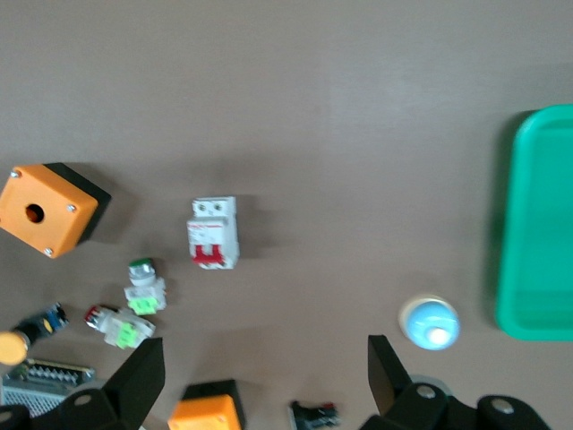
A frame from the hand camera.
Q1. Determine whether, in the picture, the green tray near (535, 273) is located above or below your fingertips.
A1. above

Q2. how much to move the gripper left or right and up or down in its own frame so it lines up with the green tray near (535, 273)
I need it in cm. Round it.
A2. 31 centimetres to the right, 4 centimetres down

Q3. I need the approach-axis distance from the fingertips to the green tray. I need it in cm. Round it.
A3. ~24 centimetres

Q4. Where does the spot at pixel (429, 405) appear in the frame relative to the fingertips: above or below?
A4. below

